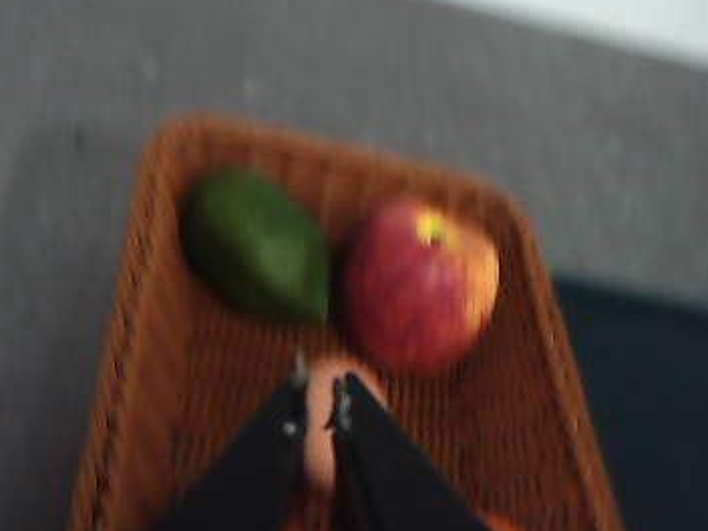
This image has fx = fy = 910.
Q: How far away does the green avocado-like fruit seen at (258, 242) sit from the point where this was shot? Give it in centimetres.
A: About 39.9 centimetres
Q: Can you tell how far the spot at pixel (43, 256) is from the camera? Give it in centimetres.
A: About 43.2 centimetres
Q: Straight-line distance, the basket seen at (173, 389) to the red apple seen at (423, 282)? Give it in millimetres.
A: About 113 millimetres
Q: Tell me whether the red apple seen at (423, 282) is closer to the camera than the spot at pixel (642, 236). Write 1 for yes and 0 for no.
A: 1
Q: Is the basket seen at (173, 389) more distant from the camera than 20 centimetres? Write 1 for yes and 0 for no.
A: 1
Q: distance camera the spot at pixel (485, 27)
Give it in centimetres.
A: About 73.4 centimetres
